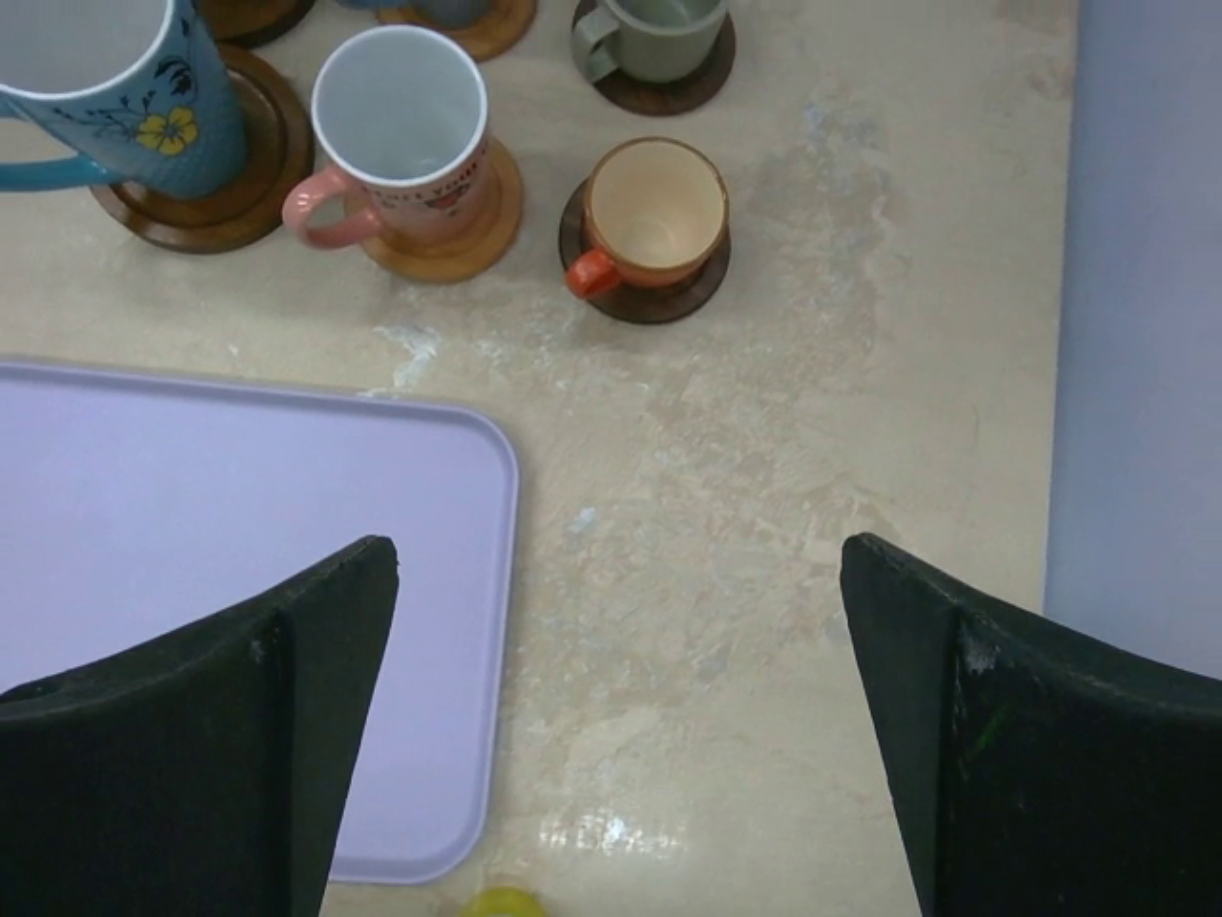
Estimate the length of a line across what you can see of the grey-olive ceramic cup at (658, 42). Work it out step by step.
True span ≈ 7.0 cm
Endpoints: (571, 42), (713, 42)
Span in the image = 713 − 571 = 142 px
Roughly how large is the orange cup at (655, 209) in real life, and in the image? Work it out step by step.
True span ≈ 6.7 cm
Endpoints: (639, 284), (671, 141)
Span in the image = √((671 − 639)² + (284 − 141)²) = 147 px
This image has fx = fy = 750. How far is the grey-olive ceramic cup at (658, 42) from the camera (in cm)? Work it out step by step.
Depth = focal length × true span ÷ span in the image = 750 × 7.0 ÷ 142 = 37.0 cm
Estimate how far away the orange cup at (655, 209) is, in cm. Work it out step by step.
Depth = focal length × true span ÷ span in the image = 750 × 6.7 ÷ 147 = 34.2 cm
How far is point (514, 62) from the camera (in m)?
0.403
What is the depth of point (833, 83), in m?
0.421
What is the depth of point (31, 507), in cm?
35.1
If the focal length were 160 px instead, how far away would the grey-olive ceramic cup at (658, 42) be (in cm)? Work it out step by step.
Depth = focal length × true span ÷ span in the image = 160 × 7.0 ÷ 142 = 7.9 cm
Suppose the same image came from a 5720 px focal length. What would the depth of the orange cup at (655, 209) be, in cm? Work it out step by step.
Depth = focal length × true span ÷ span in the image = 5720 × 6.7 ÷ 147 = 260.7 cm
